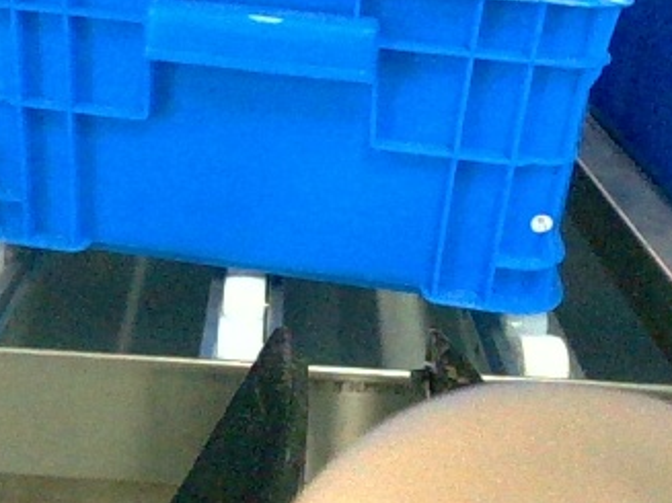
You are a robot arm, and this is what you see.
Question: Need to know how long the handle at pixel x=202, y=33 is before moving on. Give it in cm. Roughly is fine. Use a full sentence.
Answer: The overall length of the handle at pixel x=202, y=33 works out to 10 cm.

Question: Depth reading at the handle at pixel x=202, y=33 (cm)? Roughly is fine. Use a full sentence.
Answer: The image puts the handle at pixel x=202, y=33 at a depth of 36 cm.

Question: What depth would a depth sensor at the camera report for the crate at pixel x=336, y=99 (cm)? Roughly is fine. Use a full sentence.
Answer: The distance between the lens and the crate at pixel x=336, y=99 is 38 cm.

